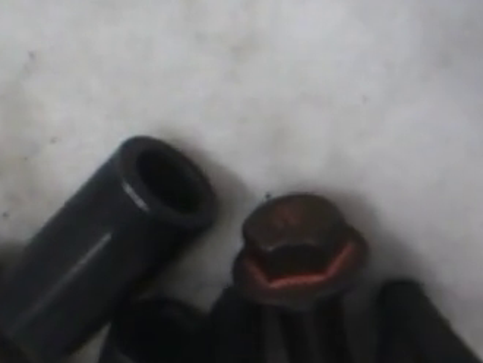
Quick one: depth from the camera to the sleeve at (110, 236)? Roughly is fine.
Around 0.10 m.

